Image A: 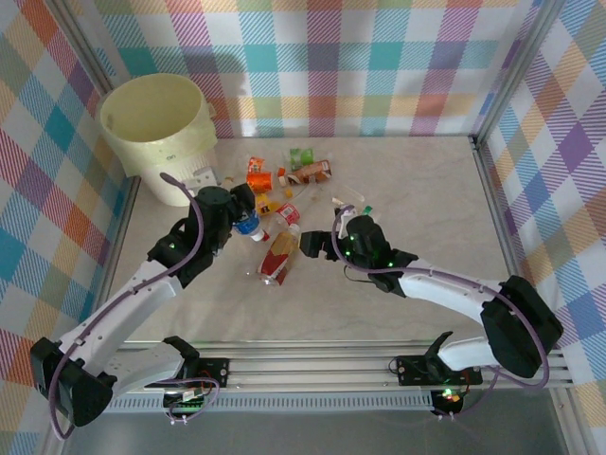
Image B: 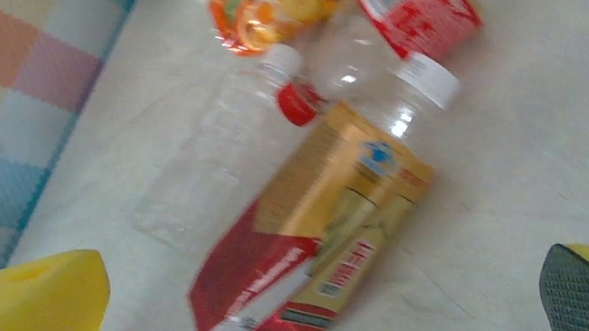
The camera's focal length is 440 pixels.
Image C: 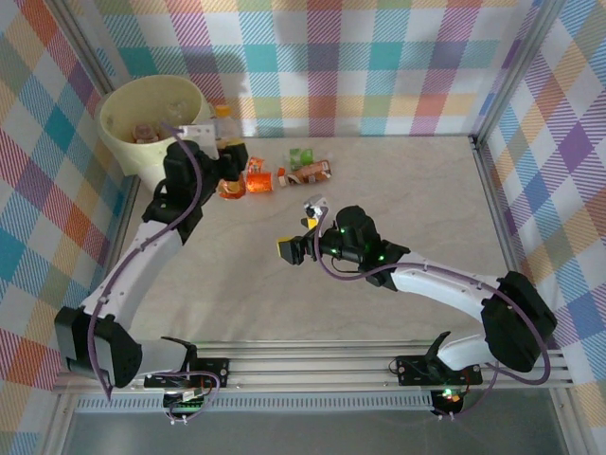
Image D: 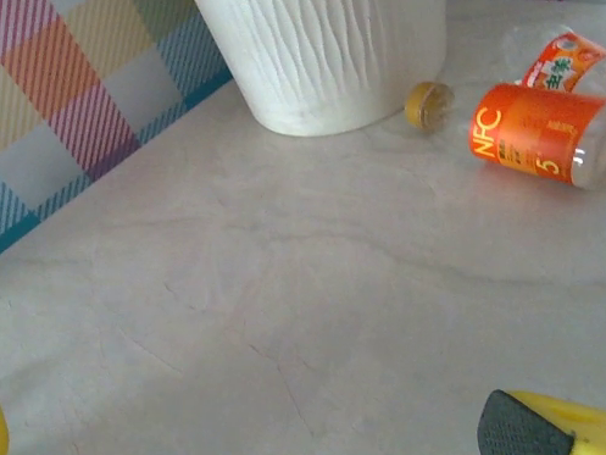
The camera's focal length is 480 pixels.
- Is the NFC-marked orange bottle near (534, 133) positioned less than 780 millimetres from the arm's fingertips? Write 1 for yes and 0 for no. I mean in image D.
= 1
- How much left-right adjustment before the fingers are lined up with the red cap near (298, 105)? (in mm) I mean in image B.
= 14 to the left
